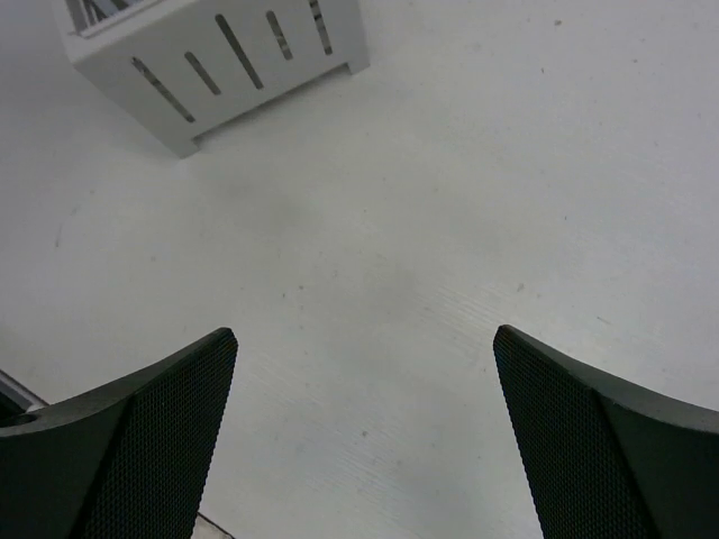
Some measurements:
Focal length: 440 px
Relative to the camera, the surface at [21, 518] sits at a depth of 6.1 cm.
The straight-line distance between the white box at [225, 62] and the surface at [21, 518] is 32.1 cm.
The straight-line distance between the surface at [156, 308] and the surface at [36, 258] is 13.0 cm.
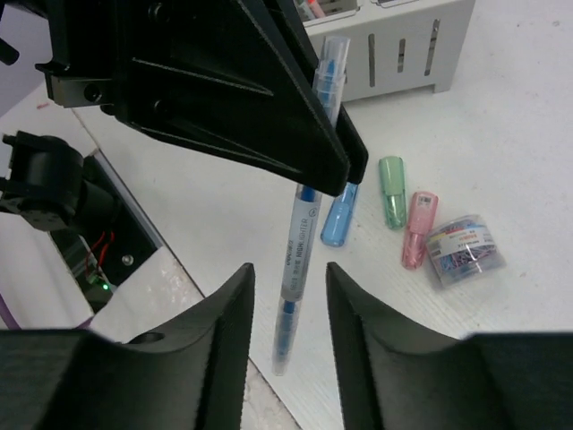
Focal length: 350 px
Relative to the camera, the pink stick at [418, 229] sits at a depth of 37.0 cm.
The straight-line distance between the short blue stick at [338, 219] and the pink stick at [418, 229] is 8.5 cm.
The straight-line distance between the surface at [352, 413] and the green stick at [392, 191] is 32.4 cm.
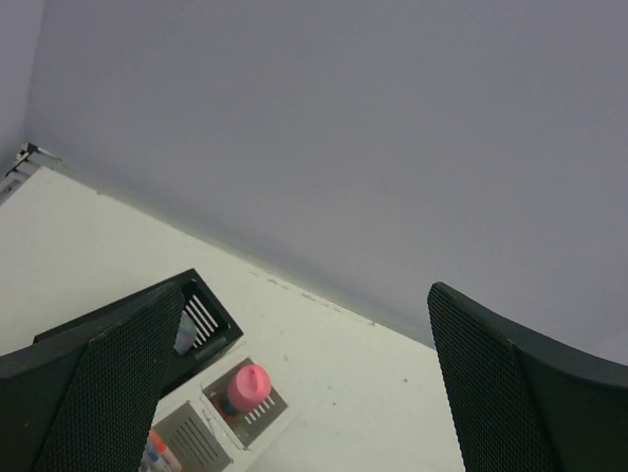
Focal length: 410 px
Relative to the camera, the black container at [213, 316] sits at a depth of 51.0 cm.
The straight-line distance between the black container at [213, 316] and the surface at [158, 301] is 39.4 cm.
The straight-line distance between the surface at [60, 422] and the surface at [626, 253] is 88.7 cm.
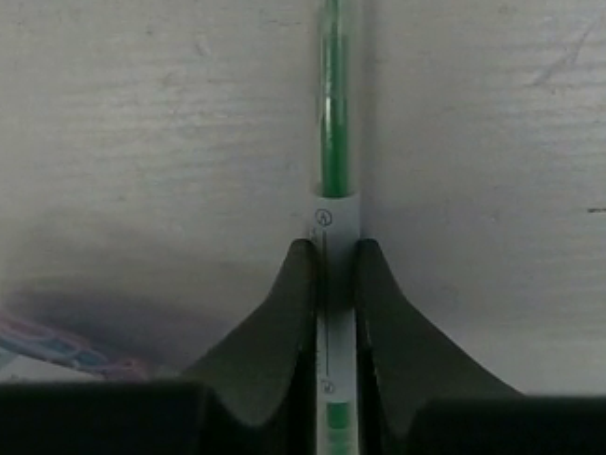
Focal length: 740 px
Relative to the camera, the surface at [116, 360] sits at a depth of 16.1 cm.
The straight-line distance between the surface at [565, 131] and the surface at [442, 36] is 3.0 cm.
The straight-line distance between the surface at [116, 360] and the surface at [222, 364] is 7.8 cm.
